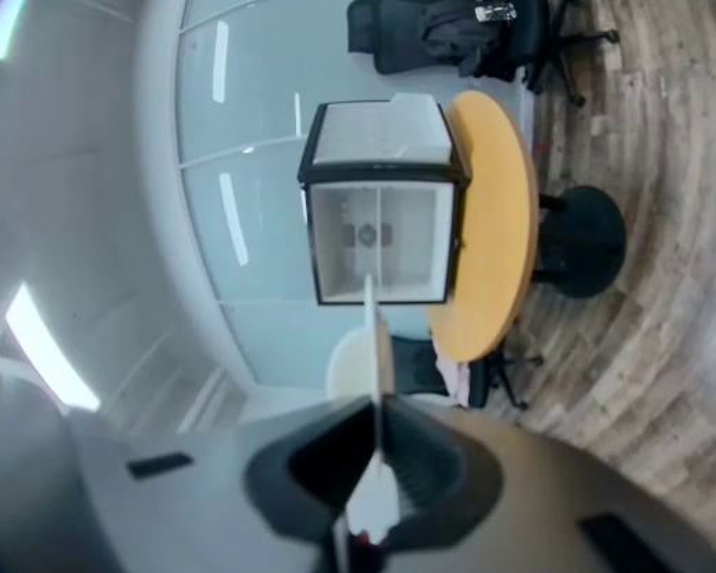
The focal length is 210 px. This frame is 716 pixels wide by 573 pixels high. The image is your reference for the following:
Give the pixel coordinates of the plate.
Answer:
(377,349)

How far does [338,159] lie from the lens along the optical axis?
50.8cm

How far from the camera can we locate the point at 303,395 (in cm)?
203.0

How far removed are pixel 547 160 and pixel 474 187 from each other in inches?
38.03

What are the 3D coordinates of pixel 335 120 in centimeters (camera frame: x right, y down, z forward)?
(-8.0, -53.5, 58.1)

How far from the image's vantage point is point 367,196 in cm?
74.1

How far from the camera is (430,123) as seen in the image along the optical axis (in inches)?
19.95

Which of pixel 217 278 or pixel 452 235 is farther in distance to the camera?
pixel 217 278

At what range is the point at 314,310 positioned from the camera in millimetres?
1558

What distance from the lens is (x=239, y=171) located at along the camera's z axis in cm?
114.3

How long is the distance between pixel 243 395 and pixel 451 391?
2343 mm

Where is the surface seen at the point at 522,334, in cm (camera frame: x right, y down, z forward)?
(110.3, 31.8, 115.1)

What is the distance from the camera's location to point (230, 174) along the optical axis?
3.785 ft

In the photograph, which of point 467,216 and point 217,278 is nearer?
point 467,216

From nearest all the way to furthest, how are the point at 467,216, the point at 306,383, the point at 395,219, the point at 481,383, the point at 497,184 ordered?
the point at 497,184 < the point at 467,216 < the point at 395,219 < the point at 481,383 < the point at 306,383

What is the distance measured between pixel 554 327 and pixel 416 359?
3.126 feet

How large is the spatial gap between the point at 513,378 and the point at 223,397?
2811 mm

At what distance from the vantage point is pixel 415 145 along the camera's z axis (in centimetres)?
46.0
